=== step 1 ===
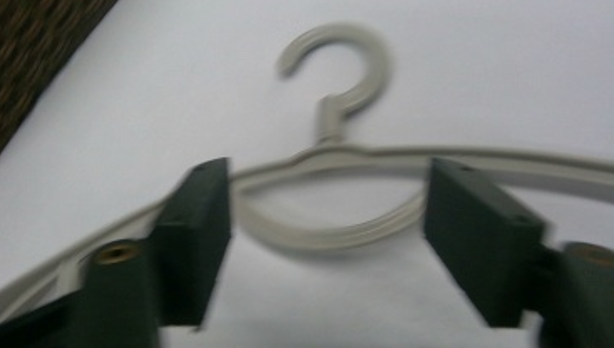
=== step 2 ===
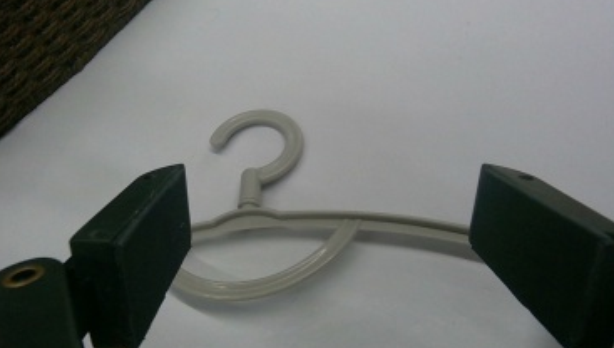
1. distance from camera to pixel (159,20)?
13.9 in
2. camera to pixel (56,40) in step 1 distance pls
10.8 in
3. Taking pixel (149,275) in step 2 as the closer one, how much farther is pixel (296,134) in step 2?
6.8 in
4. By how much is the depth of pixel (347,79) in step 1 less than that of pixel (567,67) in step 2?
1.4 in
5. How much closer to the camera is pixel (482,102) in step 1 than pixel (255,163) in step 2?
2.5 in
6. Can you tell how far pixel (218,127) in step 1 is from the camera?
8.8 in
